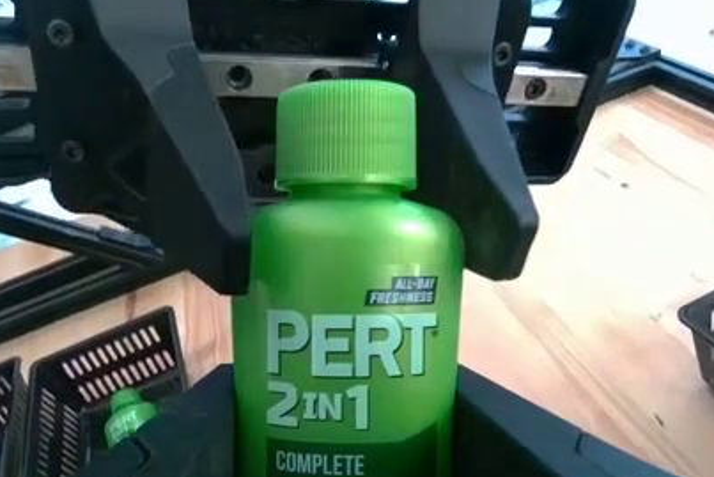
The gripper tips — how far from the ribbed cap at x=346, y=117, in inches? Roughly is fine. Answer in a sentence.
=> The ribbed cap at x=346, y=117 lies roughly 2 inches from the fingertips.
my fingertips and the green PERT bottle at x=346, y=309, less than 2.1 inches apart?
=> Yes.
